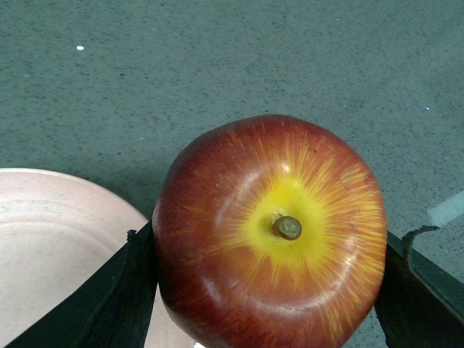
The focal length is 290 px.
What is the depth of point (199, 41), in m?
0.29
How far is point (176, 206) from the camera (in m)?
0.08
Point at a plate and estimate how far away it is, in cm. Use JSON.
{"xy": [63, 224], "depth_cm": 19.2}
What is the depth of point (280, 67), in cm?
30.4
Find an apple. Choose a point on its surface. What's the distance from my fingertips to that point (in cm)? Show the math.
Where the fingertips would meet: at (261, 230), depth ~ 10.2 cm
Apple: at (270, 224), depth ~ 7.6 cm
Forward = object depth - fingertip depth = 7.6 - 10.2 = -2.6 cm
Right of the fingertips ~ 0.0 cm
Down from the fingertips ~ -0.6 cm
Total distance = sqrt(forward**2 + right**2 + down**2) = sqrt((-2.6)**2 + 0.0**2 + (-0.6)**2) = 2.7 cm
